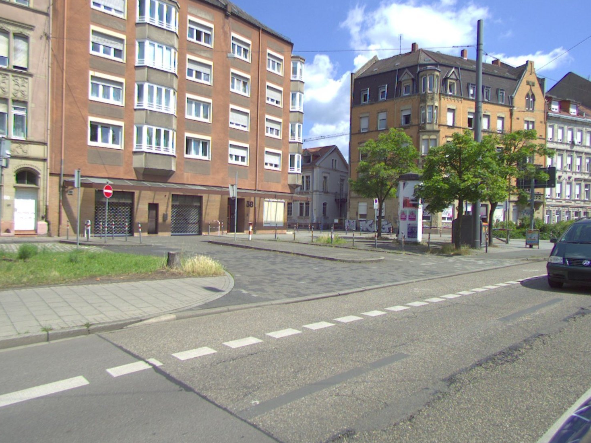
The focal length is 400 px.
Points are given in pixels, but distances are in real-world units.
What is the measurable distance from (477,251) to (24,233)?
23956 millimetres

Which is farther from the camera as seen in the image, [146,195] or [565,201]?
[565,201]

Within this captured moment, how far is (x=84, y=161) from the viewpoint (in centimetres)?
2303

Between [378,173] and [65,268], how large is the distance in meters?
21.9

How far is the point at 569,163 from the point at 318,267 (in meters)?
53.8

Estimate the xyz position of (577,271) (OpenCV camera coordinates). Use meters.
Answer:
(6.41, 1.10, 9.70)

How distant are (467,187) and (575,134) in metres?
46.4

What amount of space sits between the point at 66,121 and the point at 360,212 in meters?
35.1

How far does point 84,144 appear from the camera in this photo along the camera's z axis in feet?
75.6

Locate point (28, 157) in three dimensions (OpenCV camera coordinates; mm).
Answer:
(-14849, -3396, 21086)

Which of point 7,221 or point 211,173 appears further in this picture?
point 211,173

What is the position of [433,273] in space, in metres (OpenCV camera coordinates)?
(4.22, 1.55, 12.69)

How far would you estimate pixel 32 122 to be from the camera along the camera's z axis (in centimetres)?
2119

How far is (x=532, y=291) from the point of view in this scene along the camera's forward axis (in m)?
9.53

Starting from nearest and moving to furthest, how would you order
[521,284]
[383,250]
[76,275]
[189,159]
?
[76,275] → [521,284] → [383,250] → [189,159]

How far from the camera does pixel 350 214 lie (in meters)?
50.7

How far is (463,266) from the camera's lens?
14.8m

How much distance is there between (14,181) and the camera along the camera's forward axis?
24.6 m

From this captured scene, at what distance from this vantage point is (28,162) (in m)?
21.1

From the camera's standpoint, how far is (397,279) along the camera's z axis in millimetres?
11104

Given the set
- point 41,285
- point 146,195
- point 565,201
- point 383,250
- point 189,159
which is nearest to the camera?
point 41,285

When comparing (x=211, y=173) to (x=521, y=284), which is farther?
(x=211, y=173)

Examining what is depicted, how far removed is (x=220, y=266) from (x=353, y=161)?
3998 centimetres
